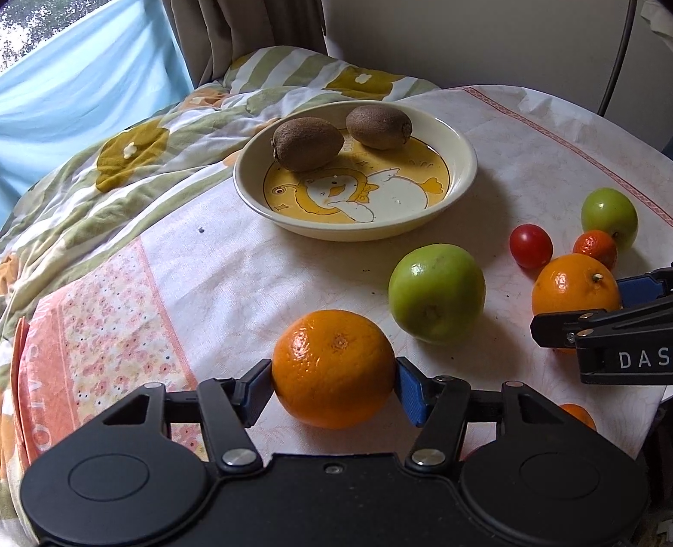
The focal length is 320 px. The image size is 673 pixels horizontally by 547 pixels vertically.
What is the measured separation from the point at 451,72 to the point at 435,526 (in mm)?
1147

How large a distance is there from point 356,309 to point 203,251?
0.448 feet

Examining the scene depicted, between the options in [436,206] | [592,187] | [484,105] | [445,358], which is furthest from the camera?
[484,105]

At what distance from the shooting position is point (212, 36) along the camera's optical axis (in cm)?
85.3

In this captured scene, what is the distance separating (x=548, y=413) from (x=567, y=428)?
1.3 cm

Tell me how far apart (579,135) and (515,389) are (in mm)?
398

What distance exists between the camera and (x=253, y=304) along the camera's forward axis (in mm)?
209

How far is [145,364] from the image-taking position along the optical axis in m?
0.19

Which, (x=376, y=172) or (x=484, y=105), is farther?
(x=484, y=105)

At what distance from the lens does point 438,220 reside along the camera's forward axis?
0.779ft

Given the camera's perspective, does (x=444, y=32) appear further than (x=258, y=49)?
No

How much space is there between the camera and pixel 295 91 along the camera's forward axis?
769 millimetres

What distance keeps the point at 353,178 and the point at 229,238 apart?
116mm

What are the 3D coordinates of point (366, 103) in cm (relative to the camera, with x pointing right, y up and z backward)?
(3.2, 18.0, -30.5)

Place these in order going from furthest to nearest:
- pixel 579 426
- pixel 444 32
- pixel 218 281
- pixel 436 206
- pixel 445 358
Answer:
1. pixel 444 32
2. pixel 218 281
3. pixel 436 206
4. pixel 445 358
5. pixel 579 426

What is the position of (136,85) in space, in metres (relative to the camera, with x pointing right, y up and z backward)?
(-0.850, 0.824, -1.003)

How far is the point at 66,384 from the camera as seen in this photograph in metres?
0.18

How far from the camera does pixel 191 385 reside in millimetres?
176

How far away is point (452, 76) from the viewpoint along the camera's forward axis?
873mm

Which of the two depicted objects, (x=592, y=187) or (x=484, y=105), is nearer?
(x=592, y=187)

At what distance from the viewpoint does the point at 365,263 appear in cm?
21.9

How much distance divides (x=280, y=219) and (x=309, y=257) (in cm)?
3.8

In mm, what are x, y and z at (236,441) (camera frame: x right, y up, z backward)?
(-24, -39, -65)
